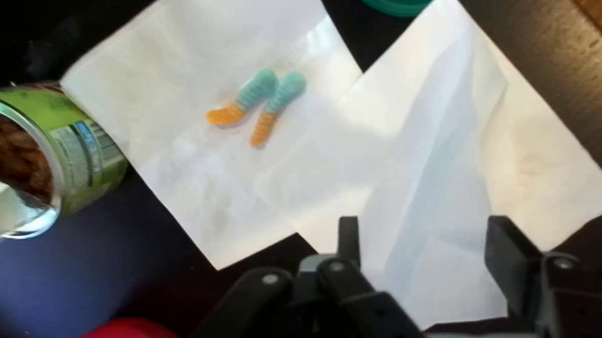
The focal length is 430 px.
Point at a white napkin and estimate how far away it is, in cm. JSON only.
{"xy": [424, 149], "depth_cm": 26.2}
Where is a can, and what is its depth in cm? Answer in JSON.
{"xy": [88, 164], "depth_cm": 26.0}
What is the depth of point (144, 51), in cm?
27.1
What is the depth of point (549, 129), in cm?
24.9
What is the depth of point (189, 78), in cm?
27.2
